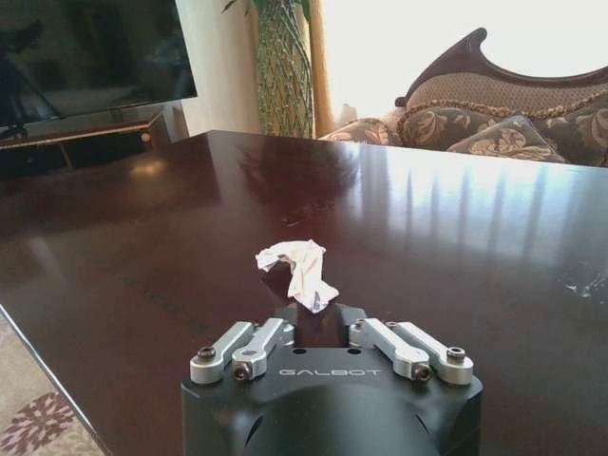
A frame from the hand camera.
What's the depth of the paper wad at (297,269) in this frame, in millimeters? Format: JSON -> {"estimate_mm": 263}
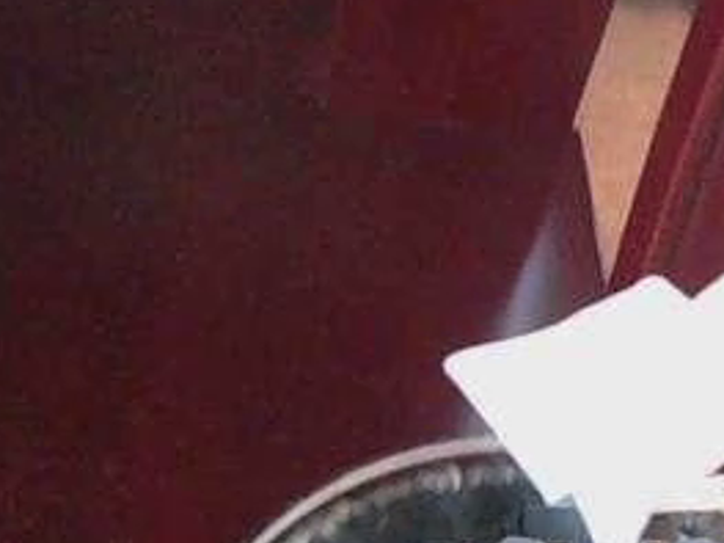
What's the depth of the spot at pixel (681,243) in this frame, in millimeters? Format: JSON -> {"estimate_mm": 366}
